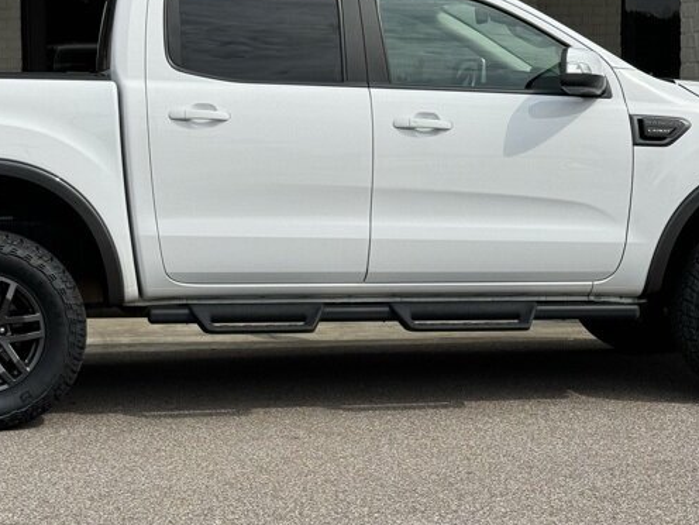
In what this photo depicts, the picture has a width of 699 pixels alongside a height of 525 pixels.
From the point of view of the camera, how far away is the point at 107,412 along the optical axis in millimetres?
7479

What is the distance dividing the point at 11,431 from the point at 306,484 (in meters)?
1.68

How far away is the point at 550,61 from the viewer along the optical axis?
7446 mm

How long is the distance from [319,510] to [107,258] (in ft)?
6.31

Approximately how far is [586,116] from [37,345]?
8.73ft

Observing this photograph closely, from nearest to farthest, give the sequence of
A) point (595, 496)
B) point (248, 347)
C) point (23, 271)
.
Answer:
point (595, 496), point (23, 271), point (248, 347)

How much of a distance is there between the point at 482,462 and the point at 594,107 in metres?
1.89

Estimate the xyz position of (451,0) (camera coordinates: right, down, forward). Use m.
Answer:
(0.47, -1.21, 7.44)

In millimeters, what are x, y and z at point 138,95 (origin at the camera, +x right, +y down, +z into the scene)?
(-921, -730, 7031)

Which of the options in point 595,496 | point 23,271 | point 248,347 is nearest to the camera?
point 595,496

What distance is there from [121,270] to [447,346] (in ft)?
9.50

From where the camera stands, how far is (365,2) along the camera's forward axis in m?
7.40

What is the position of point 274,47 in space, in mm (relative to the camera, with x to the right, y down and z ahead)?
(-340, -970, 7271)

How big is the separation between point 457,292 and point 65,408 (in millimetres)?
1914

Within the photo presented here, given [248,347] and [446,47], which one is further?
[248,347]

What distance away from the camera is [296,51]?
729cm

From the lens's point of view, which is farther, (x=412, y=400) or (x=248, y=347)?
(x=248, y=347)

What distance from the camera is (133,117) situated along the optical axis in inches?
276

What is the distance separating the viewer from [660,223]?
24.4ft

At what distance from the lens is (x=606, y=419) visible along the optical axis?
23.7 ft

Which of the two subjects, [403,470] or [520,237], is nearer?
[403,470]

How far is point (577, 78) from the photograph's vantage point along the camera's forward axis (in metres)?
7.19

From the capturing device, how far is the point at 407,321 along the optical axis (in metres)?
7.24
